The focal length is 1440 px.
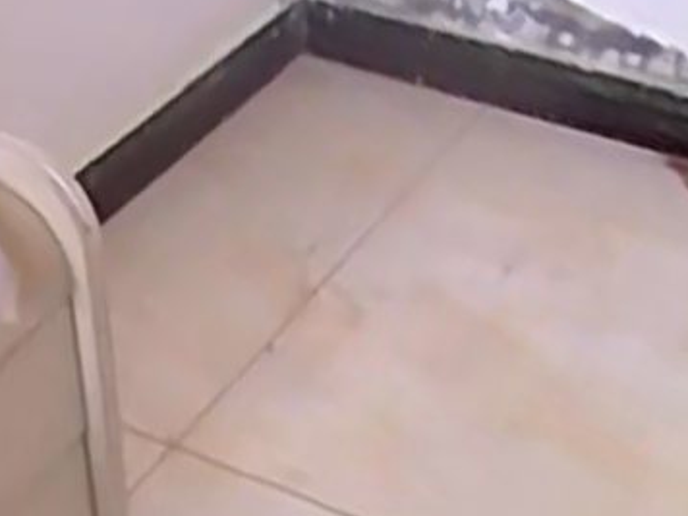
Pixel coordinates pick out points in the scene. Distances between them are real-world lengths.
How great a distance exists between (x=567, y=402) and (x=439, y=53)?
862 millimetres

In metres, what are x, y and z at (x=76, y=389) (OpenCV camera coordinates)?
(-0.203, 0.100, 1.092)

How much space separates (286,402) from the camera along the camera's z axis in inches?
59.61

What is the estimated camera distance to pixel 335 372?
1.55 m

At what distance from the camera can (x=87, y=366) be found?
1101 millimetres

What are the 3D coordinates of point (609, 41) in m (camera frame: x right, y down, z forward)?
(0.347, -0.283, 1.879)

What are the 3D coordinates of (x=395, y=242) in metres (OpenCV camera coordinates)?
(0.062, -0.019, 1.728)

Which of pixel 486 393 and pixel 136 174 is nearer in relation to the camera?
pixel 486 393

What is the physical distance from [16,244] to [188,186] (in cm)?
75.3

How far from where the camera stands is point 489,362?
1564 mm

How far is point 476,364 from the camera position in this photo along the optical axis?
157.7cm

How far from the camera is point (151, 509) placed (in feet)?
4.50

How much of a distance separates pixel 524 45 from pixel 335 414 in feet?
2.49

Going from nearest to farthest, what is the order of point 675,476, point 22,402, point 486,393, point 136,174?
point 22,402 → point 675,476 → point 486,393 → point 136,174

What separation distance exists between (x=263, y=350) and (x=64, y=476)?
1.503 ft

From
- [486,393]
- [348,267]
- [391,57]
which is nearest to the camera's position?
[486,393]

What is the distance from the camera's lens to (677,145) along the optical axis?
1.98m

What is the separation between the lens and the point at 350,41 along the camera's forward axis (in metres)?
2.33

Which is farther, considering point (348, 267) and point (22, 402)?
point (348, 267)

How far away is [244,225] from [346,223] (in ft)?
0.44

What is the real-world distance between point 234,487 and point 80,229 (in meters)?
0.46

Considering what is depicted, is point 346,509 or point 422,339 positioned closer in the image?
point 346,509

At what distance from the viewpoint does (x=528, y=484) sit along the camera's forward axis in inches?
55.69
